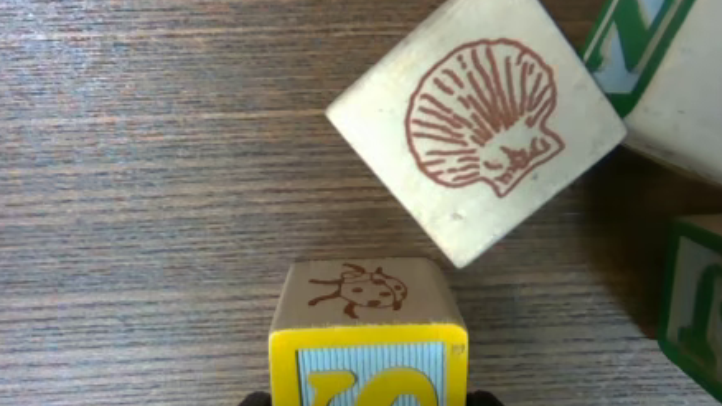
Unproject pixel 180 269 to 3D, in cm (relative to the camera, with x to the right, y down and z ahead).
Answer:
(-3.6, 1.3, 10.7)

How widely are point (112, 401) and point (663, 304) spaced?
0.385 ft

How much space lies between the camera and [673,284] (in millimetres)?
102

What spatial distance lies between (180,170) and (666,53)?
0.082 meters

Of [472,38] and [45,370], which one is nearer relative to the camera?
[472,38]

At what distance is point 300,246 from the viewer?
4.18 inches

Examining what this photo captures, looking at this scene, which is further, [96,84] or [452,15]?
[96,84]

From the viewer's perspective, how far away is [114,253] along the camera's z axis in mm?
106

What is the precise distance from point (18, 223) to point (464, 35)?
0.298ft

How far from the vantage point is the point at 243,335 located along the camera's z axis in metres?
0.110

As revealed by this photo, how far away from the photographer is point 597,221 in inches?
4.14

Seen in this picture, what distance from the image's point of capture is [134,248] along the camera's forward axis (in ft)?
0.348

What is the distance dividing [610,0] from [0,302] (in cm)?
13.0

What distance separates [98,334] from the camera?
4.34 inches

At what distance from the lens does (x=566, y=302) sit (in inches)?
4.29

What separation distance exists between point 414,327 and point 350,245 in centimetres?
3.0

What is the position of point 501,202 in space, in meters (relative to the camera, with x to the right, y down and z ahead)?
(0.020, 0.000, 0.074)

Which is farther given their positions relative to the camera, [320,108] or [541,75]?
[320,108]

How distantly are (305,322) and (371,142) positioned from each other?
3.0 centimetres

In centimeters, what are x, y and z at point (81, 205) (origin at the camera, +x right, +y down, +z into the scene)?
(-5.4, 0.1, 10.4)

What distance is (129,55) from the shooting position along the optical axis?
0.322 ft
